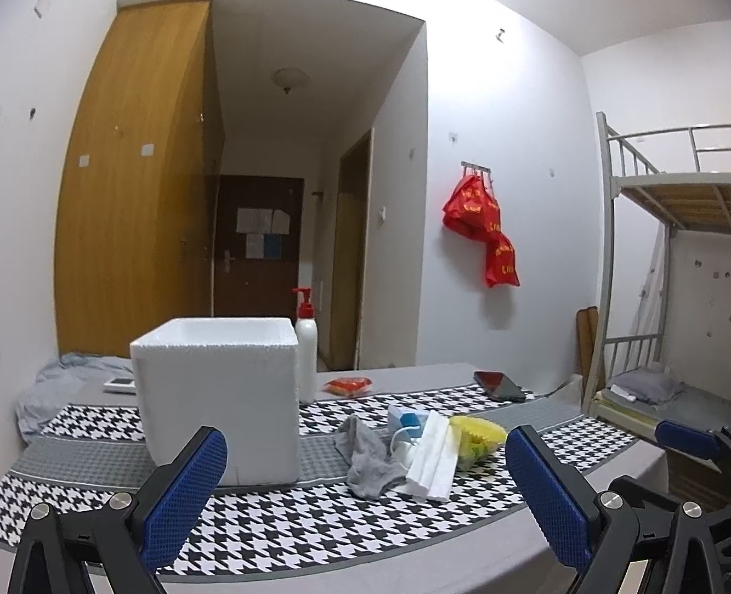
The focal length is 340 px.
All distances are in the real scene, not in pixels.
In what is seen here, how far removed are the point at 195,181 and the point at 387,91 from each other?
1.518m

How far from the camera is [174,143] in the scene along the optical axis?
4.594 ft

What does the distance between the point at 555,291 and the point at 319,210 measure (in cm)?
268.0

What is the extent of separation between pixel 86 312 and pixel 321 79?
2.447 metres

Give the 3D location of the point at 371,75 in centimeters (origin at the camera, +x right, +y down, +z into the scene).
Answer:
(4.9, -182.5, 234.6)

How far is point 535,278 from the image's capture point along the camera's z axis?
1.930 m

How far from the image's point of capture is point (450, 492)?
1.060 feet

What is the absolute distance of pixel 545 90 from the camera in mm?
1869

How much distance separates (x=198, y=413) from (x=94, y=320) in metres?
1.458

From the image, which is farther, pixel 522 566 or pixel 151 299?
pixel 151 299

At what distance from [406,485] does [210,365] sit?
0.817 ft

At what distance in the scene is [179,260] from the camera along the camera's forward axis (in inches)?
73.13

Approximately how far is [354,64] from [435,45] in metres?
0.848

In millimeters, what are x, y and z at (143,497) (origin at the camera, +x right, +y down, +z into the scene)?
(-59, 51, 62)

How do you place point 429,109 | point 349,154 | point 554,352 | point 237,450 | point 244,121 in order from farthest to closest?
1. point 244,121
2. point 349,154
3. point 554,352
4. point 429,109
5. point 237,450

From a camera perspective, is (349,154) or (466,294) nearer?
(466,294)

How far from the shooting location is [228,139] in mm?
3626

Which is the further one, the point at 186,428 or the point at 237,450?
the point at 237,450

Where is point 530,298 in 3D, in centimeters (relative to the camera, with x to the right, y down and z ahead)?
(102.4, -0.7, 192.5)

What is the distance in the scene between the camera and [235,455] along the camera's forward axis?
30.7cm

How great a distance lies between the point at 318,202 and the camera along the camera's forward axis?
12.850ft

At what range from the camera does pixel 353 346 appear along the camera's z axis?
3.150 m

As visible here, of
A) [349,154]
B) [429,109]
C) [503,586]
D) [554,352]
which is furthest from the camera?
[349,154]
